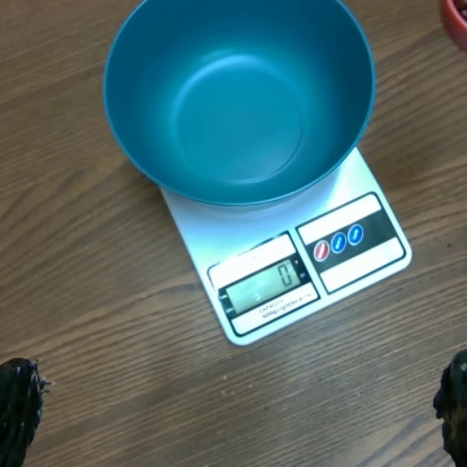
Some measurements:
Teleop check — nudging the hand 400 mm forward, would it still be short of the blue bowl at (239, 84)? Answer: no
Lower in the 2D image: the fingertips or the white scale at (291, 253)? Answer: the fingertips
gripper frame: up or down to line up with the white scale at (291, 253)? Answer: down
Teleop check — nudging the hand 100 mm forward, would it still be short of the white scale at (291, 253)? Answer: yes
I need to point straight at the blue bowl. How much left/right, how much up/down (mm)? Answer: 5 mm to the left, then 33 mm up
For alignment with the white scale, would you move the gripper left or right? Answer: right
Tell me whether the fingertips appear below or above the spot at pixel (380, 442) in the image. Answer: above
